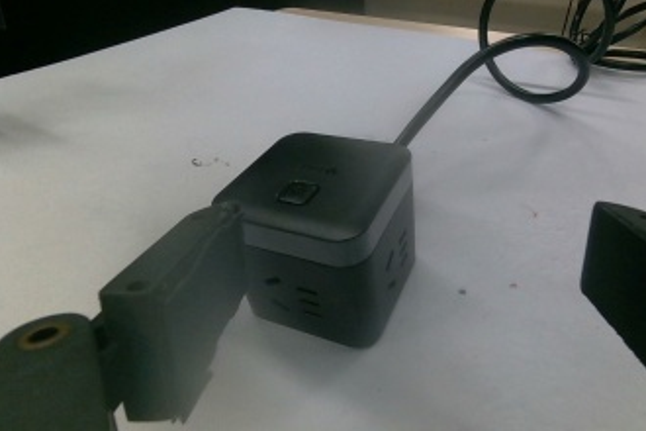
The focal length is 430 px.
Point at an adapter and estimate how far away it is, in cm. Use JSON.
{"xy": [322, 192], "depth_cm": 14.7}
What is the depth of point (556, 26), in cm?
134.0
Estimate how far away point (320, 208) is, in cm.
14.1
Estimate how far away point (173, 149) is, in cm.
30.1
